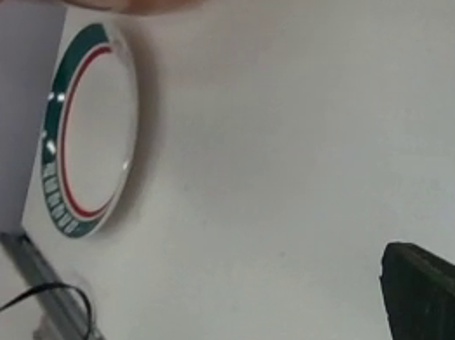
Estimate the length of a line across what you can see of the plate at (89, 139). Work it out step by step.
Physical size: about 19.3 cm
Edge pixels: (75, 236), (104, 24)
Apparent size = sqrt((104 - 75)^2 + (236 - 24)^2) = 214 px
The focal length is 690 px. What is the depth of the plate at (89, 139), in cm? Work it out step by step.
Distance from the camera = focal length * physical size / apparent size = 690 * 19.3 / 214 = 62.2 cm
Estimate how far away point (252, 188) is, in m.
0.44
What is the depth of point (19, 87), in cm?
79.9
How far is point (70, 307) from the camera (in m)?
0.65
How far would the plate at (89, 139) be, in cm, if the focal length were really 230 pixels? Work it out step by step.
Distance from the camera = focal length * physical size / apparent size = 230 * 19.3 / 214 = 20.7 cm
